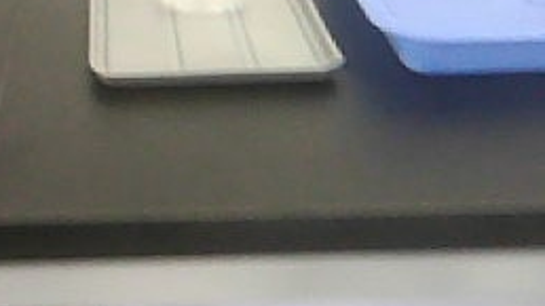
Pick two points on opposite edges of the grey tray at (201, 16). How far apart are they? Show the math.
Actual size ≈ 14.4 cm
Edge pixels: (91, 18), (317, 15)
Size in pixels = √((317 - 91)² + (18 - 15)²) = 226 px
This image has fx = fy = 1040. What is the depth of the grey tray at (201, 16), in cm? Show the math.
Depth = focal length · actual size / size in pixels = 1040 · 14.4 / 226 = 66.3 cm
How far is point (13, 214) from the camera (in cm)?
46.5
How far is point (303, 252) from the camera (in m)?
0.469
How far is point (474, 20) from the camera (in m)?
0.686
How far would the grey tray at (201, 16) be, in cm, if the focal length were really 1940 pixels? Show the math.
Depth = focal length · actual size / size in pixels = 1940 · 14.4 / 226 = 123.6 cm
